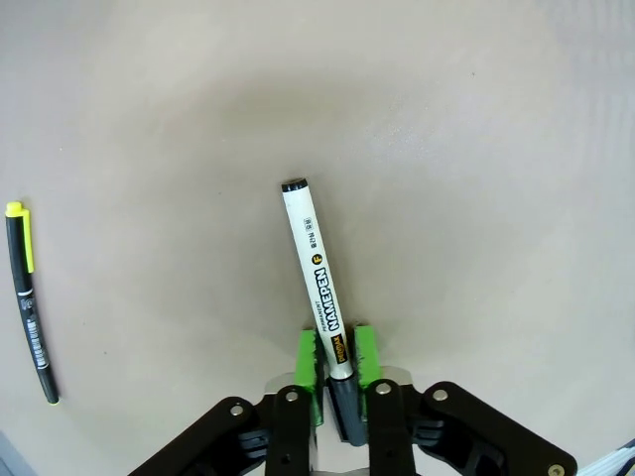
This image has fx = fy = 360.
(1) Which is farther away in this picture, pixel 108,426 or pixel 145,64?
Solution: pixel 108,426
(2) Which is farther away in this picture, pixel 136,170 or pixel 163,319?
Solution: pixel 163,319
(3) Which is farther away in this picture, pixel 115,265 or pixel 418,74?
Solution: pixel 115,265
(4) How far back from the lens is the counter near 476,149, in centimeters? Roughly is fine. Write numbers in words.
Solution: fourteen centimetres
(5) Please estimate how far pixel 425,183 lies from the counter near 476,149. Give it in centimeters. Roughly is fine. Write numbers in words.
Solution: three centimetres
